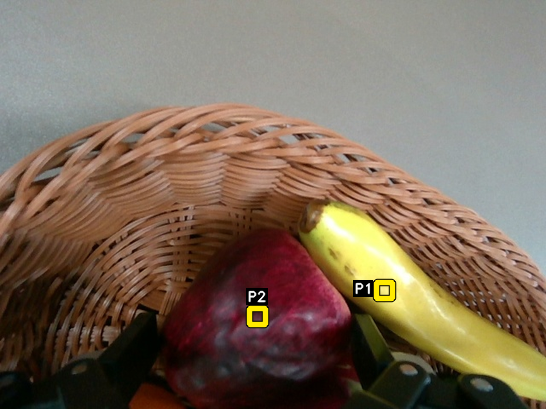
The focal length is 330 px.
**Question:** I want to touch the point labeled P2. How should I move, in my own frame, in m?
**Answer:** Right by 0.004 m, up by 0.025 m, back by 0.039 m.

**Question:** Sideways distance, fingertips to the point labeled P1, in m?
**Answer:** Right by 0.059 m.

